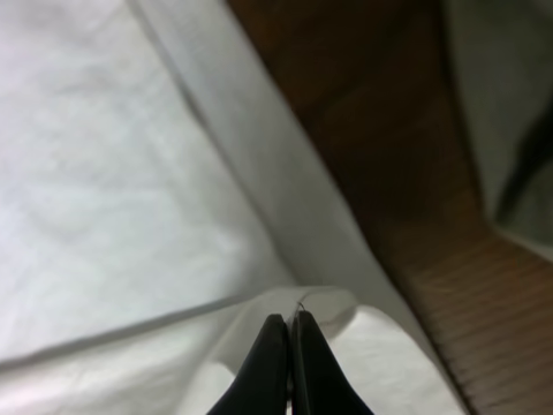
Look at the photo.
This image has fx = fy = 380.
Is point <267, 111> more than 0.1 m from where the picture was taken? yes
